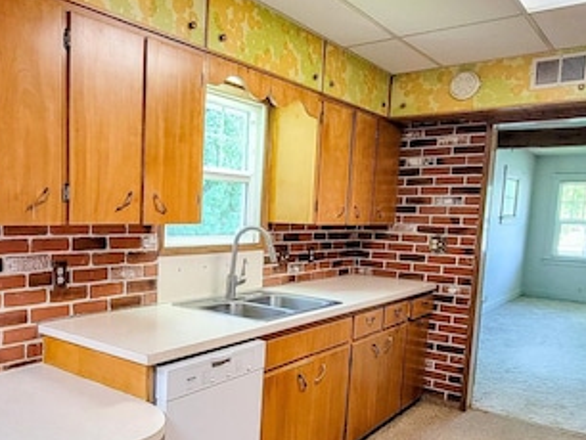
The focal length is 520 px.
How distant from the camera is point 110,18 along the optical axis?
1.96m

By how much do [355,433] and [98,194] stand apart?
84.0 inches

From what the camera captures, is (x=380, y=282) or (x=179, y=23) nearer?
(x=179, y=23)

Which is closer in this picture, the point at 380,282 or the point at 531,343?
the point at 380,282

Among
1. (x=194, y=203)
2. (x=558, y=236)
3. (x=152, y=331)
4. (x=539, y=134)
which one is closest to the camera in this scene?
(x=152, y=331)

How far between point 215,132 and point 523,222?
796cm

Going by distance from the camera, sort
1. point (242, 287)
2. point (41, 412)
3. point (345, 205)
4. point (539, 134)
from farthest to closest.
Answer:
1. point (539, 134)
2. point (345, 205)
3. point (242, 287)
4. point (41, 412)

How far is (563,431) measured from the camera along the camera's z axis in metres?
3.83

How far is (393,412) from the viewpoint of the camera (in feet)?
11.9

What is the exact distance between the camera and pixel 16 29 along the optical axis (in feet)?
5.28

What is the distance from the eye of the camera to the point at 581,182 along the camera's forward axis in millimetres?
9504

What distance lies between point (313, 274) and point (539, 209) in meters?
7.22

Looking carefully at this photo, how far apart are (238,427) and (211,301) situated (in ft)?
2.84

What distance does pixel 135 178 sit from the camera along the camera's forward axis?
2.03 metres

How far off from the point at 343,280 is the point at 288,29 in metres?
1.82

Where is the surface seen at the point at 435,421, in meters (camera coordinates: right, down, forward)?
(0.94, 1.41, 3.75)

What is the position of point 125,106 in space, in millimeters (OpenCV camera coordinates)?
(-662, -437, 1992)

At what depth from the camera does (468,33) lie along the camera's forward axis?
3.29 m

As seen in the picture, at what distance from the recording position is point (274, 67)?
2.94m

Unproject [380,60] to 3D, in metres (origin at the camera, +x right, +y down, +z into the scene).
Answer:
(0.52, -1.04, 3.81)

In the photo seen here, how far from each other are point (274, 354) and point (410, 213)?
2.30 metres

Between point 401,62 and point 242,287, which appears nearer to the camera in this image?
point 242,287

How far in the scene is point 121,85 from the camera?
198 centimetres
